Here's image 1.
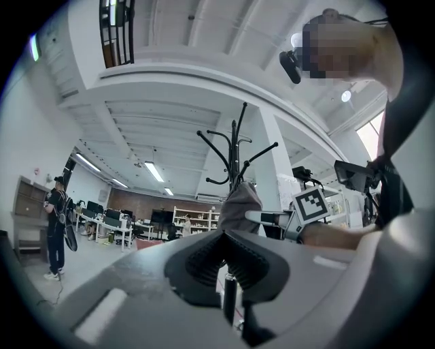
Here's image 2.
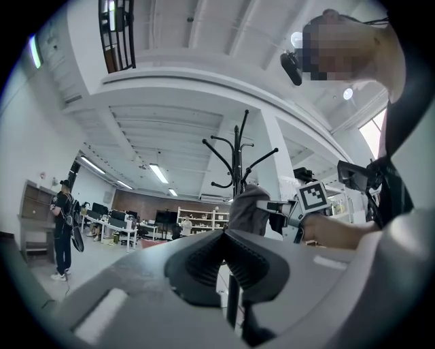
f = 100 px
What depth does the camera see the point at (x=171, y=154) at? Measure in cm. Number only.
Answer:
228.0
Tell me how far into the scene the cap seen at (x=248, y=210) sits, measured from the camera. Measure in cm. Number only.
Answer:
29.6
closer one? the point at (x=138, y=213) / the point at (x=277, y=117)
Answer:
point at (x=277, y=117)
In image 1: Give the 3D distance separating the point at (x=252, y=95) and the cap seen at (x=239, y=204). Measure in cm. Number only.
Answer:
141.1
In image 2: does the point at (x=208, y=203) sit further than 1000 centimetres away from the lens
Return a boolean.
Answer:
false
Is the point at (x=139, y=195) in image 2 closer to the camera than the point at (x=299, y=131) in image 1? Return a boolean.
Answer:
false
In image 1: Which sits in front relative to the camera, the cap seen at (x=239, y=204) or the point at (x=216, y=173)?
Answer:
cap seen at (x=239, y=204)
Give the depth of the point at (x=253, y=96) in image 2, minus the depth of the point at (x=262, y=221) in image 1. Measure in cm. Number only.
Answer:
86.7
